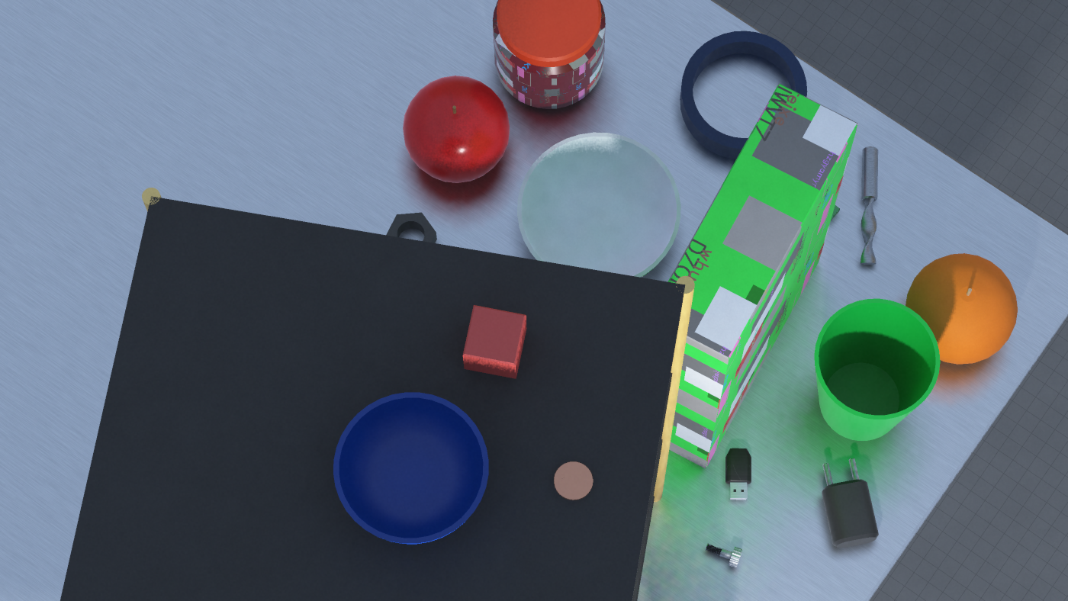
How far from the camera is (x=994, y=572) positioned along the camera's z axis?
2.812 meters

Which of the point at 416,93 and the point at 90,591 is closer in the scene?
the point at 90,591

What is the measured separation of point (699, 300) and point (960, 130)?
1.151 m

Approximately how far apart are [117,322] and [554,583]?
2.205ft

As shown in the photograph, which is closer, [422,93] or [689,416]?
[689,416]

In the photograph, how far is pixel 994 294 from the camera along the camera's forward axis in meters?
2.082

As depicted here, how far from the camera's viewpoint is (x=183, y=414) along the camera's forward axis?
1.603 m

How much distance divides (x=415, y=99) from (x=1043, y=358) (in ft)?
3.134

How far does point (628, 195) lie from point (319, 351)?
0.601 m

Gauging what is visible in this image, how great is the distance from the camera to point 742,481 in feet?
6.912

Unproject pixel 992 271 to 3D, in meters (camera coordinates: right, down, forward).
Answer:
(0.325, -0.020, 2.092)

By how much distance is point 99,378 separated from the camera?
2.141 m

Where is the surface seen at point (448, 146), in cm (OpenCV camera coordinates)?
(-6.2, -11.0, 212.1)

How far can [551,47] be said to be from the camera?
211.0 centimetres

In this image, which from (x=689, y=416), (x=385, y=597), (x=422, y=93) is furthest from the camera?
(x=422, y=93)

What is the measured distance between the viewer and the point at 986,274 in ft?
6.848

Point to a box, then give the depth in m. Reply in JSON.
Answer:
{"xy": [755, 260], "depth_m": 1.855}

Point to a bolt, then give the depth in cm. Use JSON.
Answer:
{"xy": [727, 554], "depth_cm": 209.0}

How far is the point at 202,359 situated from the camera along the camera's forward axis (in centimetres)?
161.2
